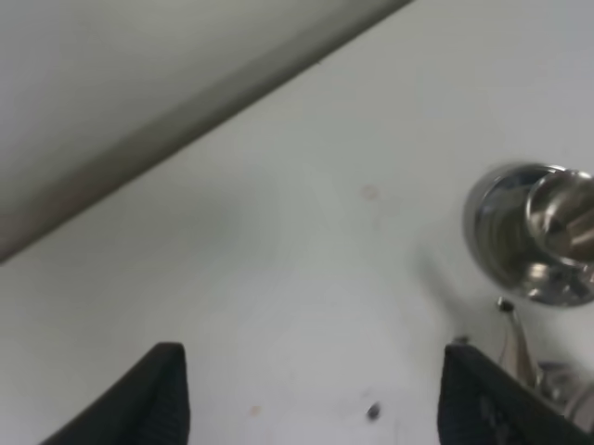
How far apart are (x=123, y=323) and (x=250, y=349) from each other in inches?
3.04

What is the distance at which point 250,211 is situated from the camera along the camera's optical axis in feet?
1.209

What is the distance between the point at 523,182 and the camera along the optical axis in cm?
38.9

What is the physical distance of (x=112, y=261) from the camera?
13.86 inches

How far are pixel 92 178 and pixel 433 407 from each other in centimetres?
30.3

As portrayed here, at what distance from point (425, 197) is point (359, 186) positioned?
4.5cm

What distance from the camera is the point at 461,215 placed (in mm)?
378

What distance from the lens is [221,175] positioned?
37.7cm

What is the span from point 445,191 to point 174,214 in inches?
7.16

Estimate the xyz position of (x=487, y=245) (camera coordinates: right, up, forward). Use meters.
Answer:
(0.126, -0.016, 0.373)

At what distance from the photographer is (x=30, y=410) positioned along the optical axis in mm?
322

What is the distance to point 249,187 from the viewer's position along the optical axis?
1.232 ft

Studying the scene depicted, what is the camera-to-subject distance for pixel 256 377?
0.333m

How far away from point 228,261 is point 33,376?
129 millimetres

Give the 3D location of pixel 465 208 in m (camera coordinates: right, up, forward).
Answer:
(0.114, 0.009, 0.381)

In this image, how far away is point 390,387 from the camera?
33.5cm

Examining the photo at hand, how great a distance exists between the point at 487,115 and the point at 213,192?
0.203 metres

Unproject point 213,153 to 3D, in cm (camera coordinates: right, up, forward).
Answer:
(-5.7, 4.6, 38.3)
